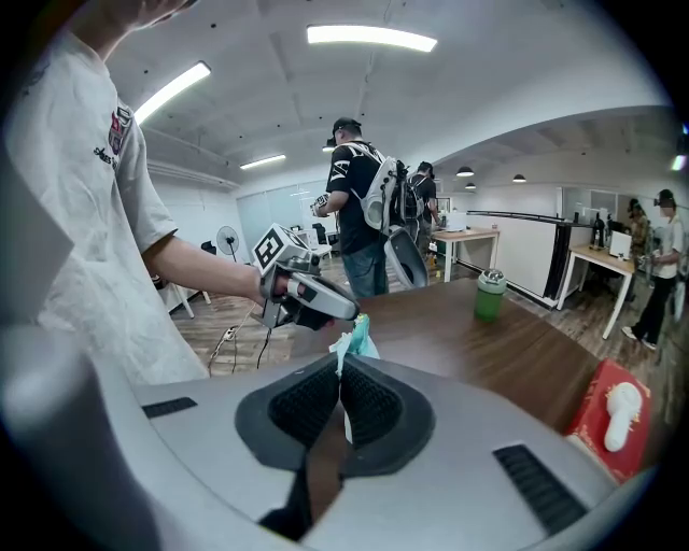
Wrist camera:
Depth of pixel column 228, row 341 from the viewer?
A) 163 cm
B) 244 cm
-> A)
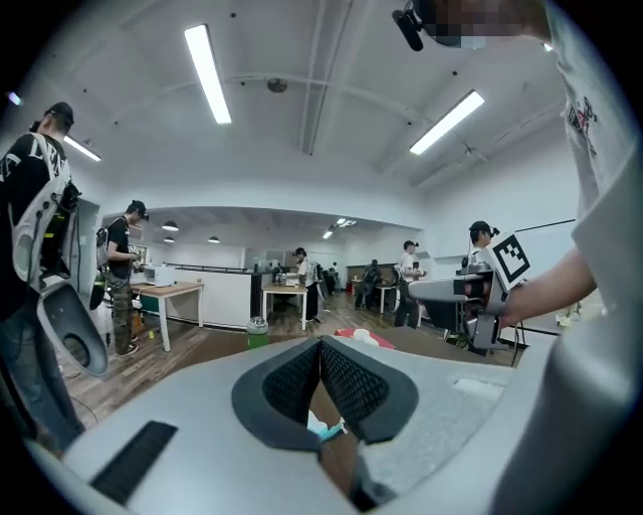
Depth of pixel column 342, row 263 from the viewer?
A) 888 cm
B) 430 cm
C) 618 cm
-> C)
